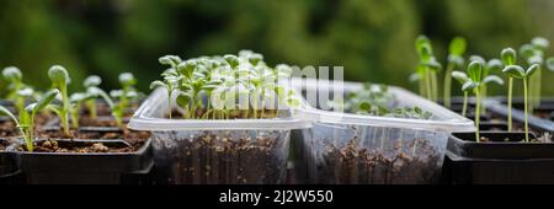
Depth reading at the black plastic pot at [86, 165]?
roughly 58.3 cm
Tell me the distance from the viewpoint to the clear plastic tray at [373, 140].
roughly 59.2 cm
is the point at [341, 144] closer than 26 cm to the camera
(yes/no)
no
